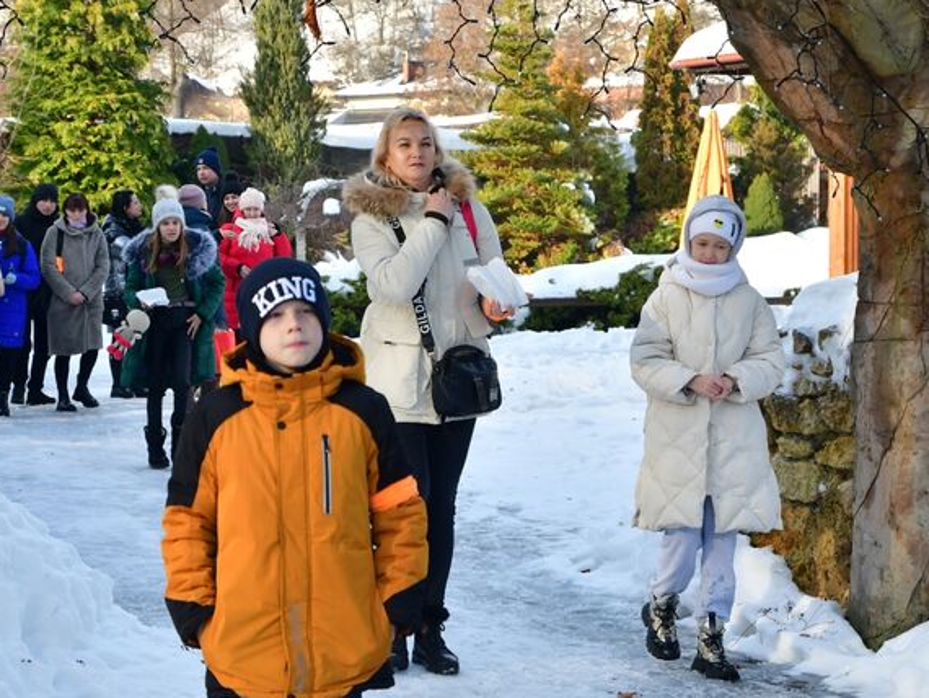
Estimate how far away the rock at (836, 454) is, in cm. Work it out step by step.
Opposite edges: (815, 453), (854, 453)
Actual size ~ 17.3 cm
Size in pixels = 854 - 815 = 39 px
Focal length ~ 1450 px
Depth = focal length * actual size / size in pixels = 1450 * 17.3 / 39 = 643.2 cm
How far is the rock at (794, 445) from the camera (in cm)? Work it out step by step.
Opposite edges: (775, 444), (814, 450)
Actual size ~ 18.1 cm
Size in pixels = sqrt((814 - 775)**2 + (450 - 444)**2) = 39 px
Depth = focal length * actual size / size in pixels = 1450 * 18.1 / 39 = 672.9 cm
